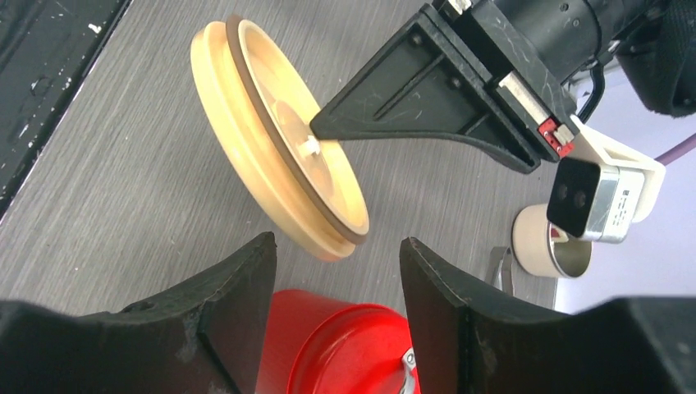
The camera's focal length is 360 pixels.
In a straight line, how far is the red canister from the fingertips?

0.096m

